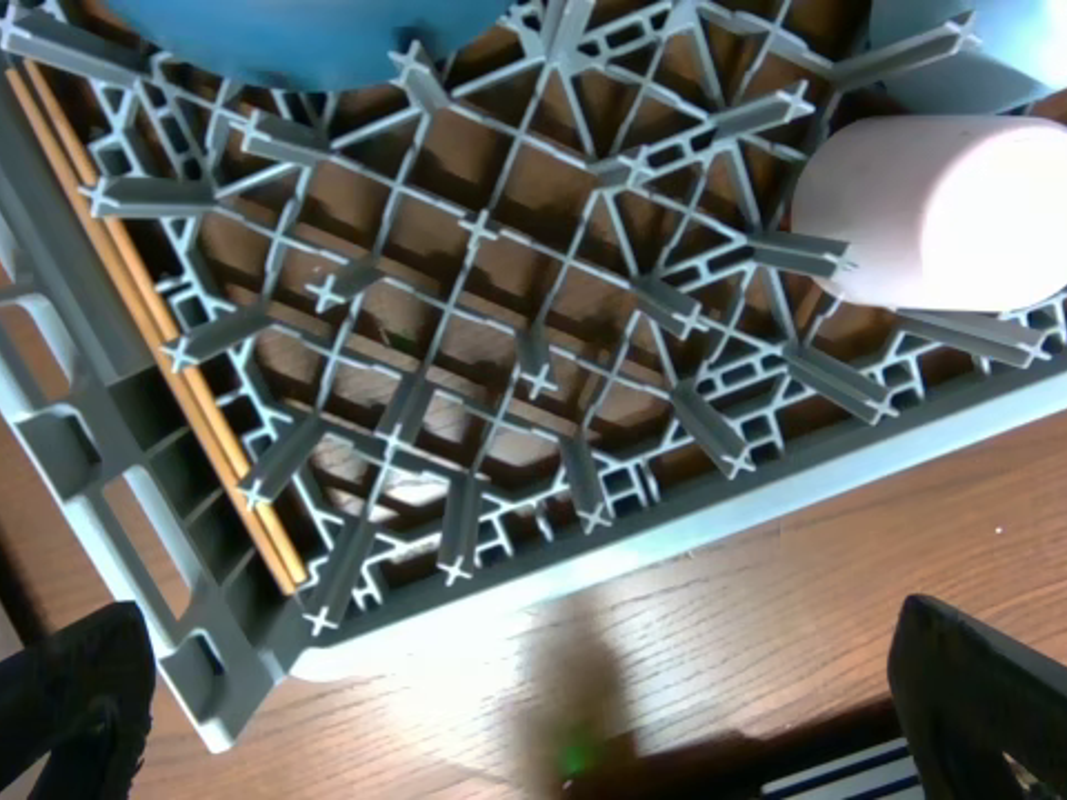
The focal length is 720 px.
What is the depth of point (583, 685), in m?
0.38
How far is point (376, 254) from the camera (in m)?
0.30
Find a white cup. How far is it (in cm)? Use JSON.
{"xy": [963, 198], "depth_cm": 21.3}
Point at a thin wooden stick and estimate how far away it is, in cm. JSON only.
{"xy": [110, 234], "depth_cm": 28.9}
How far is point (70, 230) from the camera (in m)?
0.28
